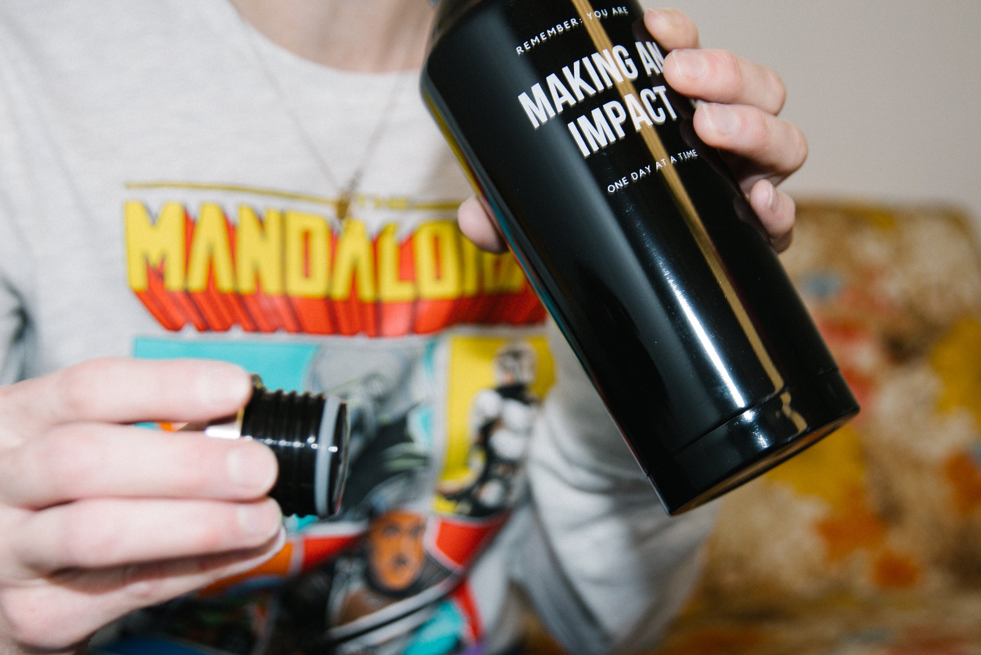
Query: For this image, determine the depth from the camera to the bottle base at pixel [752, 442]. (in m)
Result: Somewhere near 0.262 m.
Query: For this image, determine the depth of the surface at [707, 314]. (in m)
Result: Somewhere near 0.266 m.
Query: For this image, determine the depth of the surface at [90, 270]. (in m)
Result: Somewhere near 0.364 m.
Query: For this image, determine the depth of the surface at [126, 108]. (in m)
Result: Somewhere near 0.363 m.
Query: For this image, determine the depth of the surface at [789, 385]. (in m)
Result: Somewhere near 0.268 m.
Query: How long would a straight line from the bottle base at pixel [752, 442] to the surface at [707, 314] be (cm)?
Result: Close to 4.3 cm.
